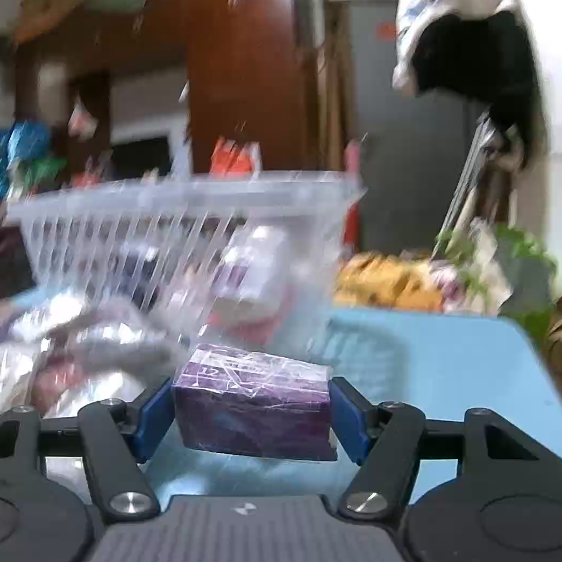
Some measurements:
Suppose the image is cut in two down the middle and only the left piece is saved. Is the part of the translucent white plastic basket at (87, 240) in the saved piece?
yes

If you guide a person facing the camera toward the translucent white plastic basket at (87, 240) by clock directions, with 12 straight ahead, is it closer to 9 o'clock or 3 o'clock?
3 o'clock

